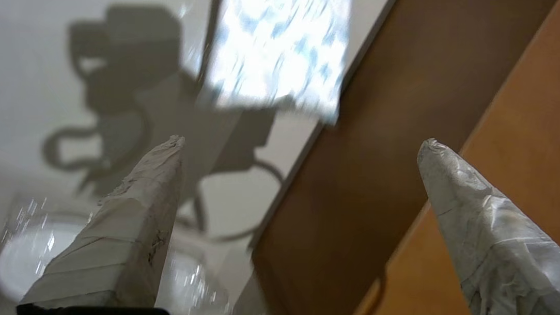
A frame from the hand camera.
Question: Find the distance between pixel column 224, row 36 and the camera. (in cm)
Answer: 22 centimeters

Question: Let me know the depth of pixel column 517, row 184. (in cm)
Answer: 16 centimeters

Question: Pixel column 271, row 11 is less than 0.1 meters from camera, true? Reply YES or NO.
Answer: NO

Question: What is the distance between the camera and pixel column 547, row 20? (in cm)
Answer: 15 centimeters

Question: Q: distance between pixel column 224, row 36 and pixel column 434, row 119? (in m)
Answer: 0.14 meters

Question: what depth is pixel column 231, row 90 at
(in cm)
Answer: 23 centimeters

